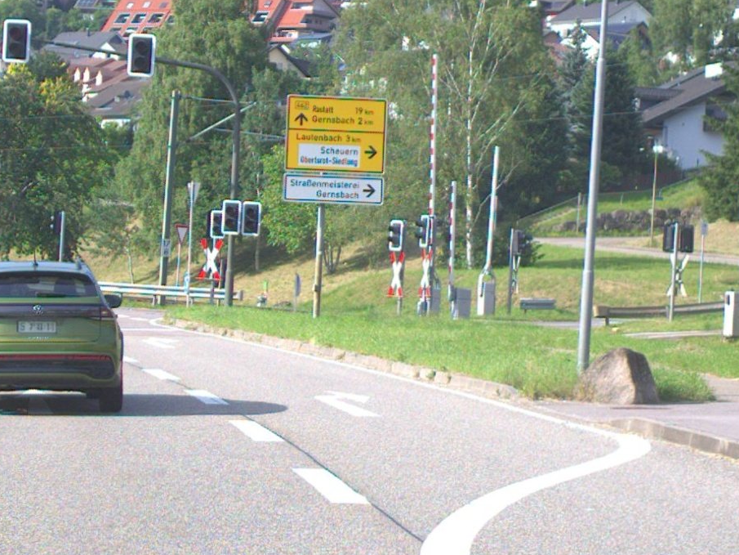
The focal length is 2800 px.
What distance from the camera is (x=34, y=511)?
17.4 m

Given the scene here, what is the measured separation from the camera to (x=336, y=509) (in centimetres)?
1778

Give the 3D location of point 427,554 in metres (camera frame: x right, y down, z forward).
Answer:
(0.32, 1.49, 15.22)

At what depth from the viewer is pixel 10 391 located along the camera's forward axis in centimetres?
2599

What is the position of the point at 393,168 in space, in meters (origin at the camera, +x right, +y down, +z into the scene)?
(0.49, -2.17, 56.08)

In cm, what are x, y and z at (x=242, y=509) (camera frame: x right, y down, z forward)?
(-80, 146, 1773)

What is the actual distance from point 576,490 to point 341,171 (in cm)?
3660

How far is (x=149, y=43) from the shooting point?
212 ft

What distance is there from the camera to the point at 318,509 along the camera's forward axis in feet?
58.3

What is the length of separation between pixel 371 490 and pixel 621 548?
3.77 metres

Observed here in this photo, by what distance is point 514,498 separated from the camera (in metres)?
18.9

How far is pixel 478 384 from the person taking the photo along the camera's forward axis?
34.8 meters

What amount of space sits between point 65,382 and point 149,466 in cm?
492

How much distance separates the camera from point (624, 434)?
26370 mm

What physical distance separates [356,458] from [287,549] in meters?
6.99

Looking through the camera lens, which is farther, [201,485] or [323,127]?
[323,127]

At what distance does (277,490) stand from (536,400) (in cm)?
1237

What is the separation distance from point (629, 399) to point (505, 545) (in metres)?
15.2

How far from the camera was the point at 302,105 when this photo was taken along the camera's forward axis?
55875 millimetres
